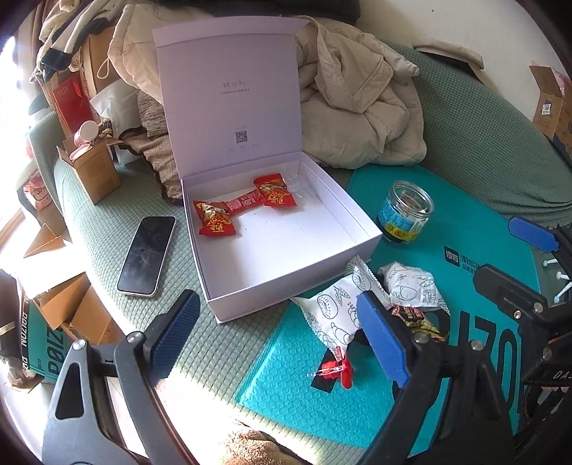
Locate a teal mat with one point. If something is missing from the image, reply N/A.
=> (322, 386)
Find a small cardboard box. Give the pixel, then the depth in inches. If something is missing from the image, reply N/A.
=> (95, 168), 12.3 inches
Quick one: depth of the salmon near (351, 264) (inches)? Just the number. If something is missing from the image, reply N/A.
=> N/A
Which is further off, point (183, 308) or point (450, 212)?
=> point (450, 212)
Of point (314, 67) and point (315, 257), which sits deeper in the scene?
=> point (314, 67)
